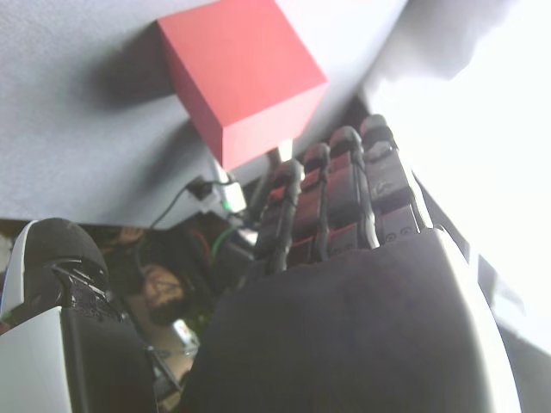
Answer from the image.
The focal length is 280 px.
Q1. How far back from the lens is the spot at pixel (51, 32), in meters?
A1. 0.180 m

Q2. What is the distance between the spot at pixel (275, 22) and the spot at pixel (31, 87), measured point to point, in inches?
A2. 7.8 in

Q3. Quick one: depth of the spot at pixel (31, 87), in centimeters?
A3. 20.4 cm

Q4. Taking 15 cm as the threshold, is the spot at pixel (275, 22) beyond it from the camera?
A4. Yes

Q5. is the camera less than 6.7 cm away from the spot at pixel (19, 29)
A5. No

